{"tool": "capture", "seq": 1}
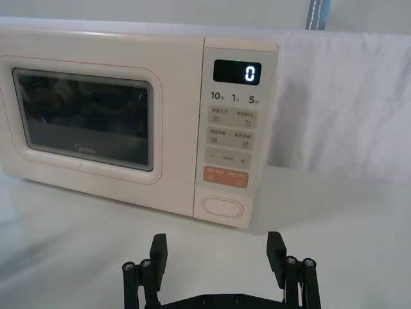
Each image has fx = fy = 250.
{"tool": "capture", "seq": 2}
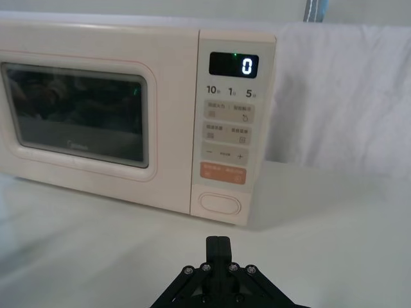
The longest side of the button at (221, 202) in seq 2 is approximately 57mm.
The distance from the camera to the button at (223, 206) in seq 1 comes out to 347mm.
